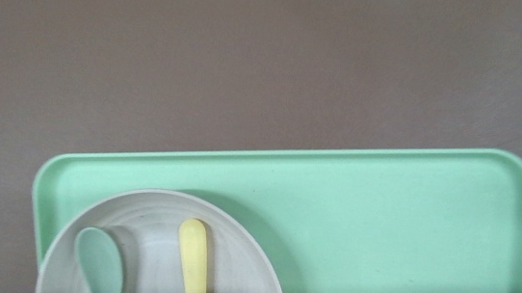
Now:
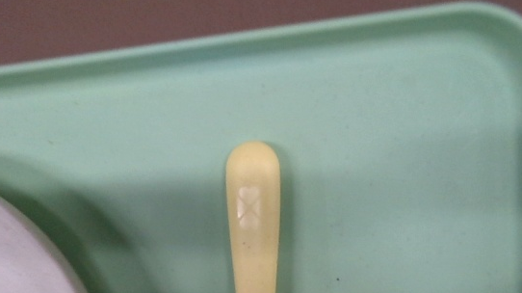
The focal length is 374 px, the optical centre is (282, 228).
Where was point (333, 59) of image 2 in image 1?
[420, 166]
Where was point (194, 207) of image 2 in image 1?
[333, 235]
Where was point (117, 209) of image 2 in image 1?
[288, 232]
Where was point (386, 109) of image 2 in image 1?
[445, 195]
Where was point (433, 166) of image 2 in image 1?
[467, 227]
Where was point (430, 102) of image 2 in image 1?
[469, 194]
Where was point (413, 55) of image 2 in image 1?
[463, 169]
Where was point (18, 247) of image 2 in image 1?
[227, 248]
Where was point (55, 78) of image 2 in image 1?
[263, 156]
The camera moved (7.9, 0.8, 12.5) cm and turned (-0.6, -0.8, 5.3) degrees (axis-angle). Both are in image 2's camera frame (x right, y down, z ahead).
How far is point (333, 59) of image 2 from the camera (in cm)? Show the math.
In image 1: (420, 166)
Lens distortion: small
Corrected for the turn = (420, 166) rotated by (0.6, 0.8, -5.3) degrees = (420, 149)
Parallax in y = 149 - 59 = 90 px
Pixels from centre = 149 - 228 = -79 px
Depth = (focal length * move down - pixels from centre * move ahead) / parallax = (374 * 0.8 - (-79) * 12.5) / 90 = (299.2 - (-987.5)) / 90 = 1286.7 / 90 = 14.3 cm
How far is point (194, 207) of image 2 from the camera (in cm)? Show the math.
In image 1: (333, 235)
Lens distortion: small
Corrected for the turn = (333, 235) rotated by (0.6, 0.8, -5.3) degrees = (339, 226)
Parallax in x = 339 - 194 = 145 px
Pixels from centre = 339 - 282 = 57 px
Depth = (focal length * move right - pixels from centre * move ahead) / parallax = (374 * 7.9 - 57 * 12.5) / 145 = (2954.6 - 712.5) / 145 = 2242.1 / 145 = 15.5 cm
